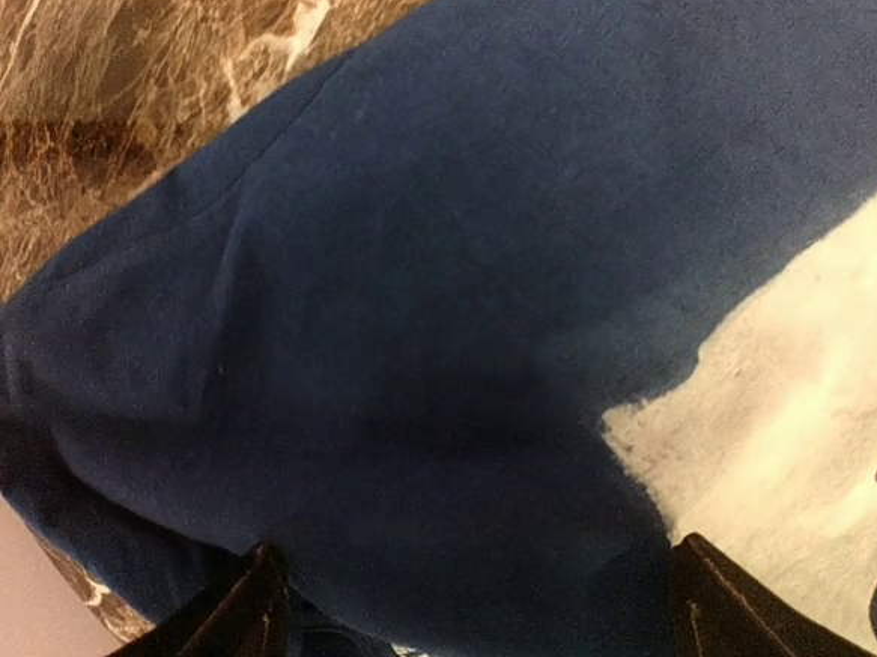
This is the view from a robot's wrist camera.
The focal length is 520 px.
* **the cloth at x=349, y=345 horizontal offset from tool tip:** Left by 2.6 centimeters.
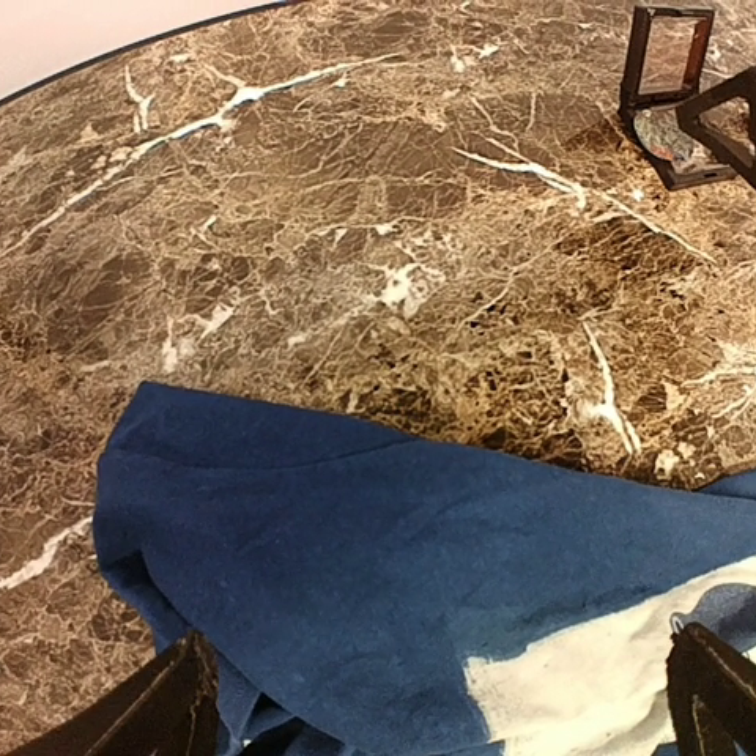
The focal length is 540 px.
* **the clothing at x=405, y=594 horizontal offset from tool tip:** Left by 1.2 centimeters.
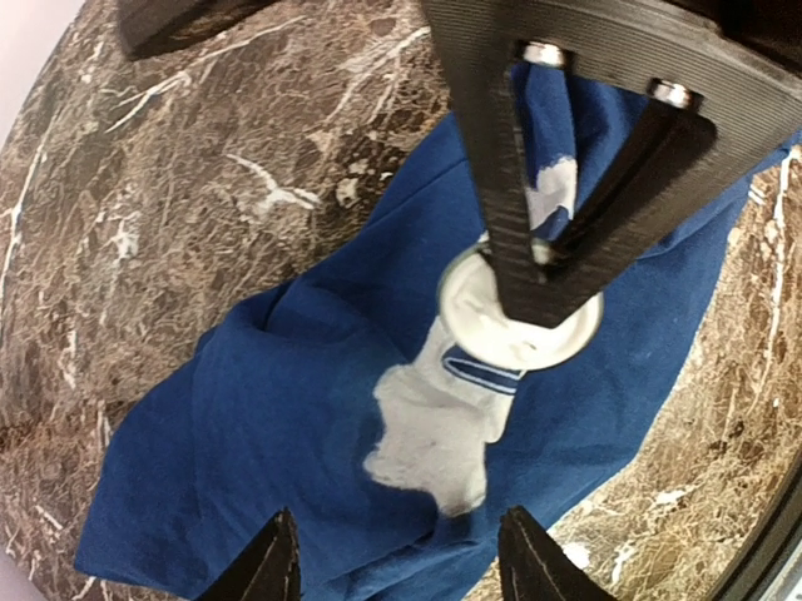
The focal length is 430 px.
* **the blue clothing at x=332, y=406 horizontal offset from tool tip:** Left by 2.2 centimeters.
